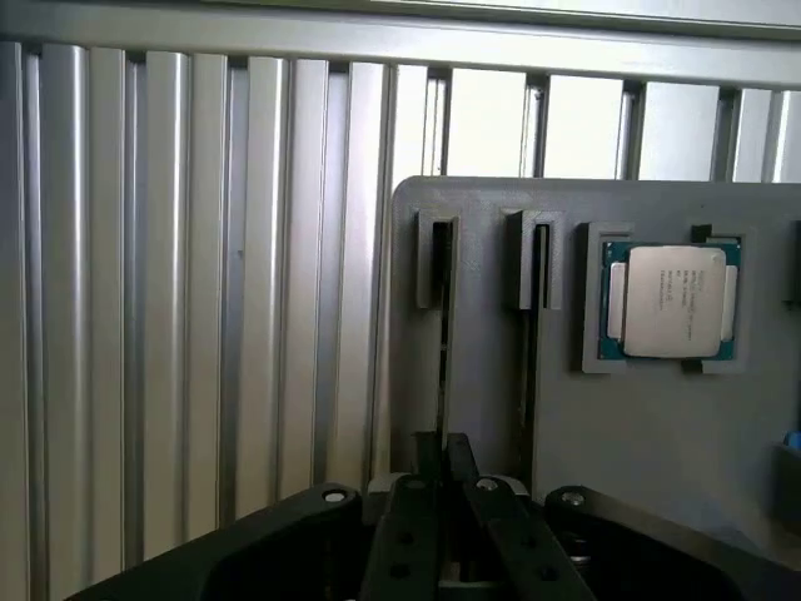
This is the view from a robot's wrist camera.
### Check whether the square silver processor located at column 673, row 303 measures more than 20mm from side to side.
Yep

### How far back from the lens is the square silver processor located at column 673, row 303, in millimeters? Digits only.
184

